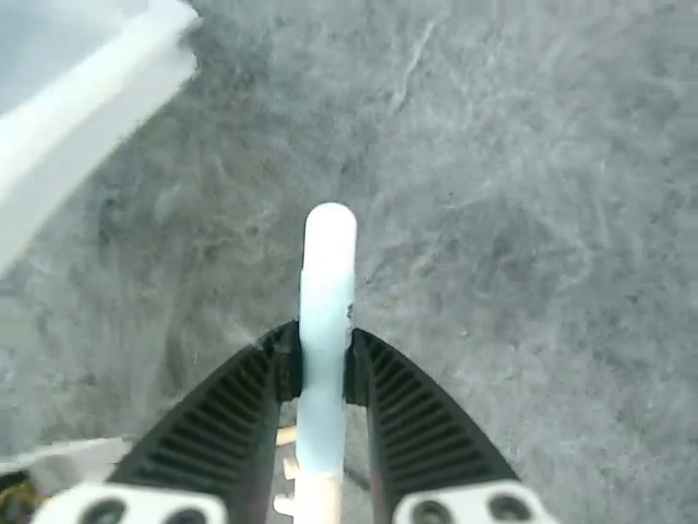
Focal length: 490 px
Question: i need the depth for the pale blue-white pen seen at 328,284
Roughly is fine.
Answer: 12 cm

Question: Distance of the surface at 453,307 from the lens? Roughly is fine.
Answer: 20 cm

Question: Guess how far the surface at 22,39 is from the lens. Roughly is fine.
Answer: 19 cm

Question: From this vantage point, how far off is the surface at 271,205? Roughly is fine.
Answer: 19 cm

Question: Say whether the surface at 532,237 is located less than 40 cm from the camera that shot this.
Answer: yes

